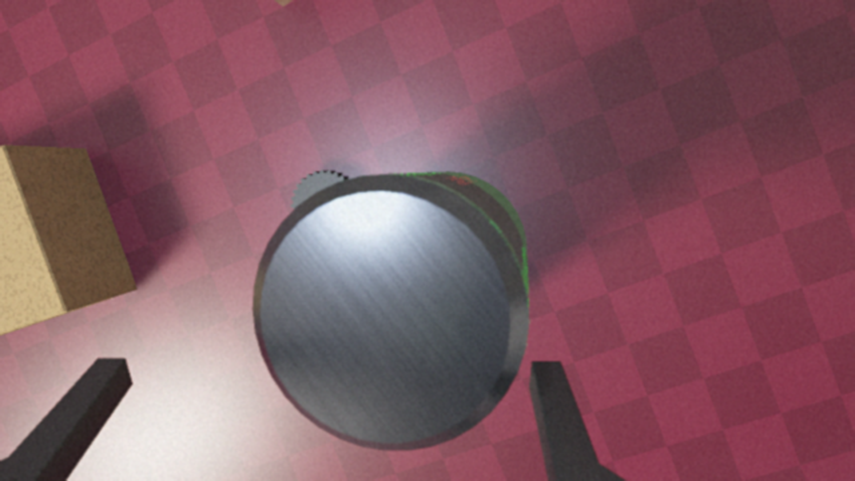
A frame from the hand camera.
Should the end effector go left or right so it's aligned with the can? right
fingers -> the point at (844, 98): lateral, vertical, depth in inches? 7.1 inches right / 2.0 inches up / 3.9 inches forward
What distance lies between the point at (364, 91) and the tips of the gripper in inches? 5.3 inches
How far does the point at (601, 303) sit from the gripper fingertips in inches? 5.2 inches
